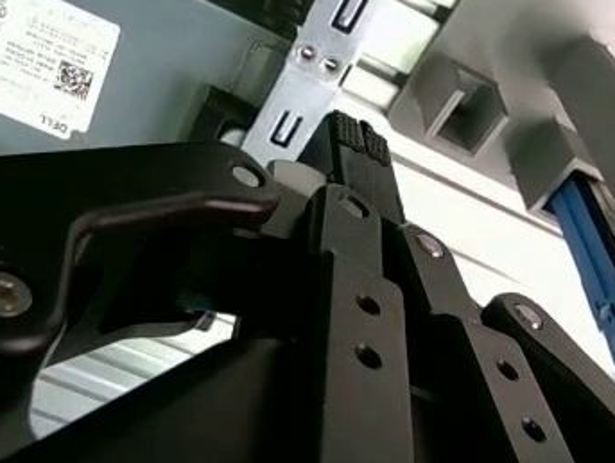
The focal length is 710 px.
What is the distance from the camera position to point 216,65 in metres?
0.202

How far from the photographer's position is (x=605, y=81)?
31.5 cm

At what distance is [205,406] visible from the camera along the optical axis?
0.078 m

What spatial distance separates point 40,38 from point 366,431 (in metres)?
0.169

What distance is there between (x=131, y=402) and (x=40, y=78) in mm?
159

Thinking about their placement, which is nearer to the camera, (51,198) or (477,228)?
(51,198)

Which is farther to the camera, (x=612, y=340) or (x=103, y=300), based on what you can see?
(x=612, y=340)

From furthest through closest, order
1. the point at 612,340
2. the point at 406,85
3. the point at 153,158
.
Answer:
1. the point at 406,85
2. the point at 612,340
3. the point at 153,158

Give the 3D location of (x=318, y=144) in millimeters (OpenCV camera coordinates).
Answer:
(2, -19, 158)

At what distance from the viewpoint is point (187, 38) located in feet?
0.649

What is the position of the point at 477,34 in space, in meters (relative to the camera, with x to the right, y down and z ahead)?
(0.084, -0.098, 0.349)

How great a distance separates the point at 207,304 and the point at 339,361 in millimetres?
38

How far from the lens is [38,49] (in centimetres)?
20.2

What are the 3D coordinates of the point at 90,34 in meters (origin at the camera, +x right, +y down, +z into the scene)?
(-0.062, -0.056, 0.199)

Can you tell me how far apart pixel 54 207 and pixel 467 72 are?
0.973 feet

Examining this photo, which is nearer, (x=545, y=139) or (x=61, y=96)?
(x=61, y=96)

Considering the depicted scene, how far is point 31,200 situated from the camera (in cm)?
8.6

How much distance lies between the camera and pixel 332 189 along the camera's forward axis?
0.128 meters

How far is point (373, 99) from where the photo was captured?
378 mm

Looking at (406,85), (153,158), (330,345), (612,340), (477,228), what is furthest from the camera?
(477,228)

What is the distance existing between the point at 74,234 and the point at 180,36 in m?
0.126

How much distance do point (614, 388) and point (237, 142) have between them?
125mm

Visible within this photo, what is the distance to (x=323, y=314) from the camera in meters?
0.089
